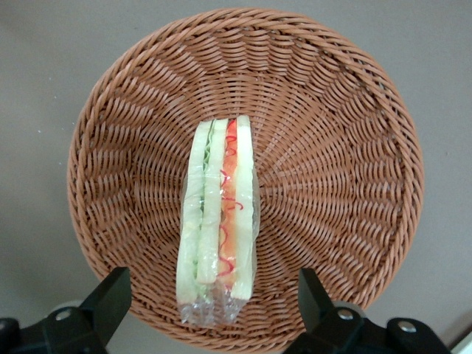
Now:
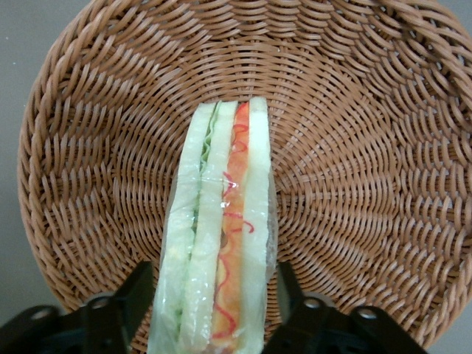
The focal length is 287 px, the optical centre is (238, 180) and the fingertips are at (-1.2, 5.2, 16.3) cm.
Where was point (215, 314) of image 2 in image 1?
[219, 262]
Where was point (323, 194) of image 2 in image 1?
[296, 185]
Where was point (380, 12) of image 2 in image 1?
[324, 54]
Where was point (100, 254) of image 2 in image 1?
[127, 241]
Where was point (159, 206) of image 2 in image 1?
[171, 202]
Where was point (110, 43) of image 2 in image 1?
[135, 82]
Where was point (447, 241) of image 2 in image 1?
[387, 214]
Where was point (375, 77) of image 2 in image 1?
[328, 97]
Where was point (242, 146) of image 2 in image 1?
[232, 151]
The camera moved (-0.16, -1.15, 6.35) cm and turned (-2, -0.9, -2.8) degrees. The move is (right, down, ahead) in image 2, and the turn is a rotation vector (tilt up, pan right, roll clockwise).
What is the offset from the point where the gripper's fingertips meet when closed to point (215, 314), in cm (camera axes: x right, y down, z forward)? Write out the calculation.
Same point in image 1: (219, 262)
Lens distortion: small
Without the rotation = (219, 262) rotated by (2, 0.9, 2.8) degrees = (220, 250)
Parallax in y = 250 - 314 = -64 px
Pixels from centre = 250 - 180 = 70 px
Depth = (focal length * move down - pixels from centre * move ahead) / parallax = (287 * (-1.15) - 70 * 6.35) / (-64) = (-330.05 - 444.5) / (-64) = -774.55 / (-64) = 12.1 cm
Right of the camera = (x - centre x) * depth / focal length = (215 - 238) * 12.1 / 287 = -1.0 cm
Down from the camera = (y - centre y) * depth / focal length = (314 - 180) * 12.1 / 287 = 5.6 cm
From the fingertips = (right, down, depth) - fingertips = (-1.0, 5.6, 12.1) - (-1.2, 5.2, 16.3) = (0.2, 0.4, -4.2) cm
Between the fingers? maybe
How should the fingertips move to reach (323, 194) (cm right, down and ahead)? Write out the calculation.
Same point in image 1: (296, 185)
Lens distortion: small
Without the rotation = (296, 185) rotated by (2, 0.9, 2.8) degrees = (301, 178)
Parallax in x = 301 - 323 = -22 px
Pixels from centre = 301 - 238 = 63 px
Depth = (focal length * move right - pixels from centre * move ahead) / parallax = (287 * (-0.16) - 63 * 6.35) / (-22) = (-45.92 - 400.05) / (-22) = -445.97 / (-22) = 20.3 cm
Right of the camera = (x - centre x) * depth / focal length = (323 - 238) * 20.3 / 287 = 6.0 cm
Down from the camera = (y - centre y) * depth / focal length = (194 - 180) * 20.3 / 287 = 1.0 cm
From the fingertips = (right, down, depth) - fingertips = (6.0, 1.0, 20.3) - (-1.2, 5.2, 16.3) = (7.2, -4.2, 4.0) cm
Between the fingers? no
